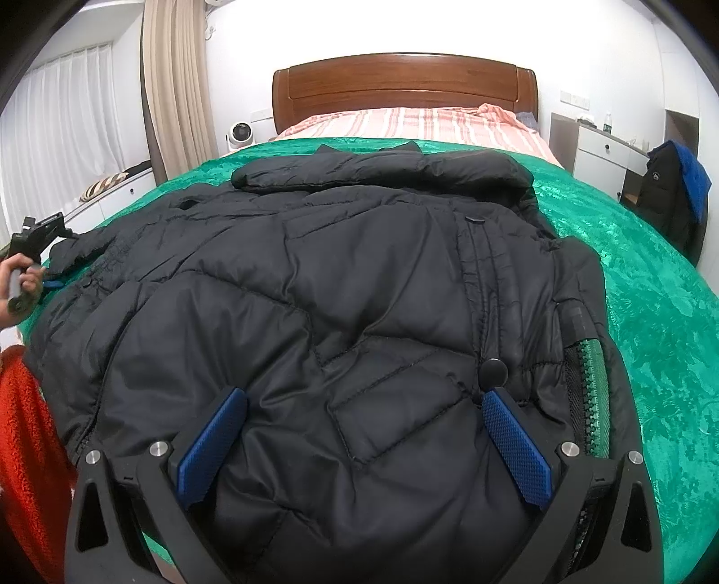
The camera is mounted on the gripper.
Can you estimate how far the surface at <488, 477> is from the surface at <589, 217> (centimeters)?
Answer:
approx 44.8 cm
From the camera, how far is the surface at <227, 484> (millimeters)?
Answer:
About 63 mm.
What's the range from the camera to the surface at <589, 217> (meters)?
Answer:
That's 0.310 m.
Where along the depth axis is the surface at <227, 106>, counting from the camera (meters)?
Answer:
It's about 1.747 m away.
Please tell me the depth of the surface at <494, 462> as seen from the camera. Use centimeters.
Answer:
The camera is 7.2 cm from the surface at <494, 462>.
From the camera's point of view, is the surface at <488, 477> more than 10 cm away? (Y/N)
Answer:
N
